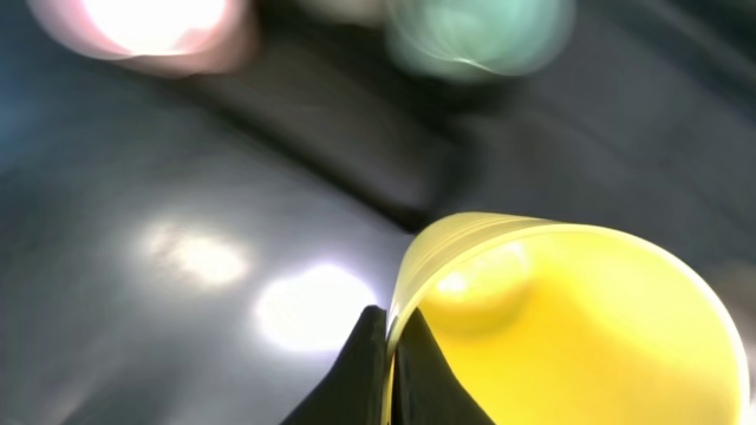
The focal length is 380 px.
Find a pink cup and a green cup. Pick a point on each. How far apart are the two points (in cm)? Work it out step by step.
Pink cup: pixel (141, 24), depth ≈ 19.8 cm
Green cup: pixel (480, 34), depth ≈ 30.0 cm
Gap across the image ≈ 21.0 cm
Depth gap = 30.0 - 19.8 = 10.2 cm
Total distance = √(gap across the image² + depth gap²) = √(21.0² + 10.2²) = 23.3 cm
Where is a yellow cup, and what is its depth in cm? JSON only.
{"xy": [567, 331], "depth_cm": 14.4}
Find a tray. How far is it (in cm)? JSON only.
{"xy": [353, 141], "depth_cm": 29.6}
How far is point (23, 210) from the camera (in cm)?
27.2
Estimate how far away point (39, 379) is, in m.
0.283
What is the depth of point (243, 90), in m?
0.283
